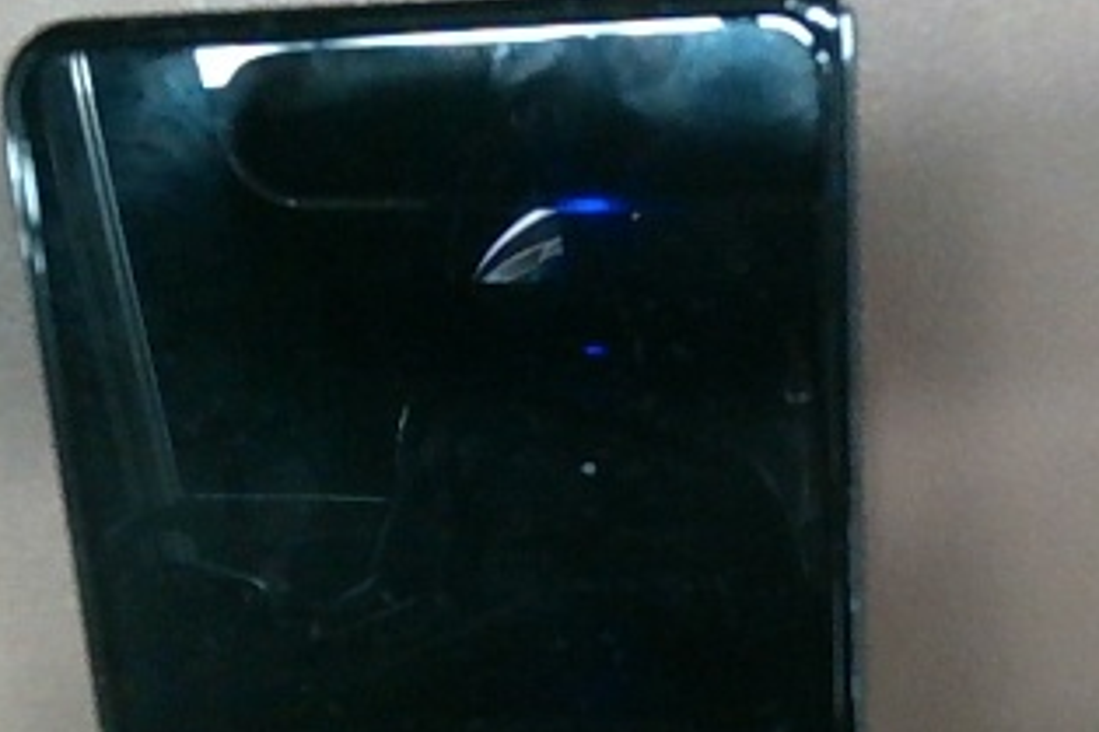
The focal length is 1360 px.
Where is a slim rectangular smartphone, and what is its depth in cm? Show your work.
Position in the image: (442, 313)
Edge pixels: (87, 644), (853, 631)
Apparent size = √((853 − 87)² + (644 − 631)²) = 766 px
True size ≈ 6.8 cm
Depth = focal length × true size / apparent size = 1360 × 6.8 / 766 = 12.1 cm
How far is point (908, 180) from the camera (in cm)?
12.4
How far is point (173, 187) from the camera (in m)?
0.109
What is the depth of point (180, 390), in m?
0.113
